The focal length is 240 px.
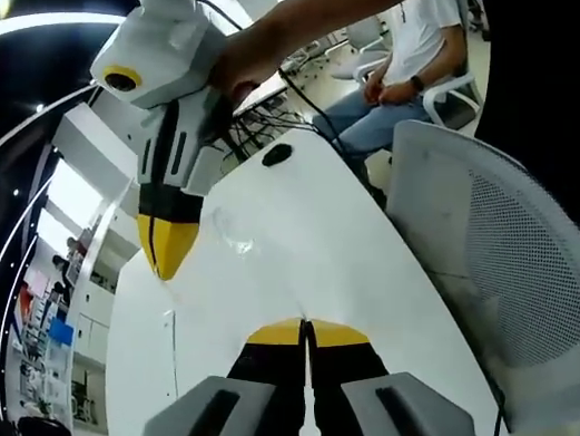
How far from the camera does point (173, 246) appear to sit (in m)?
0.147

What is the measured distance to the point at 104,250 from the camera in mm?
2450

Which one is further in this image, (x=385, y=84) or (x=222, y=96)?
(x=385, y=84)

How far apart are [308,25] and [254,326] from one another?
45.9cm

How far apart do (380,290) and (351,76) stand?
1.989 meters

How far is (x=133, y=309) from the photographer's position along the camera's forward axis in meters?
0.728

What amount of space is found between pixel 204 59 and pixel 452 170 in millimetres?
282

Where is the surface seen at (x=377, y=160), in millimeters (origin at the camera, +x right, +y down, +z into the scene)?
(607, -400, 1520)

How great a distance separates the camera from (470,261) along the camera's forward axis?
0.791 ft

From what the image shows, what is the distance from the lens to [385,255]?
13.81 inches

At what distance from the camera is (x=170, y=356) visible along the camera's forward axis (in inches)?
18.86

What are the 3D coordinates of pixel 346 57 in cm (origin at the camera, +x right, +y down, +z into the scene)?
(88.2, -257.6, 308.0)

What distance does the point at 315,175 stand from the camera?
1.843 ft

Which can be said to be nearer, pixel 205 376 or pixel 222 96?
pixel 222 96

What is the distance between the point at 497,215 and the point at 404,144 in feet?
0.527

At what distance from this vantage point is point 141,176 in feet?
0.504

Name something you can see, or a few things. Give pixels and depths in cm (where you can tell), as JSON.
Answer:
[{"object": "white mesh chair", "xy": [519, 275]}, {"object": "seated person", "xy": [413, 47], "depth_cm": 63.5}, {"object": "bag", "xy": [232, 240], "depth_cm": 60.2}, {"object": "white table", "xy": [318, 242], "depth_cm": 44.4}]

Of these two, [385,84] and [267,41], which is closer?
[267,41]
